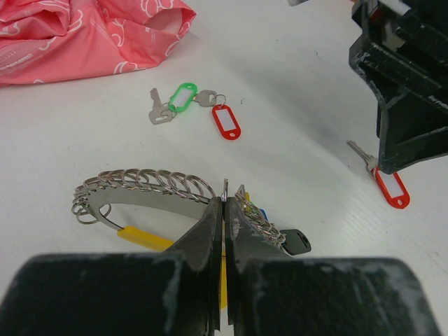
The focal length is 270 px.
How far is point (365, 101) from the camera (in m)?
0.32
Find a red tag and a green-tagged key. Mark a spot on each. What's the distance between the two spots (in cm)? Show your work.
Red tag: pixel (226, 122), depth ≈ 29.5 cm
Green-tagged key: pixel (185, 92), depth ≈ 31.2 cm
Gap in the image plane ≈ 5.9 cm
Depth gap = 31.2 − 29.5 = 1.7 cm
Total distance = √(gap in the image plane² + depth gap²) = √(5.9² + 1.7²) = 6.1 cm
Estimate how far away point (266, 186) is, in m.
0.26
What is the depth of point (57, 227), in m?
0.23
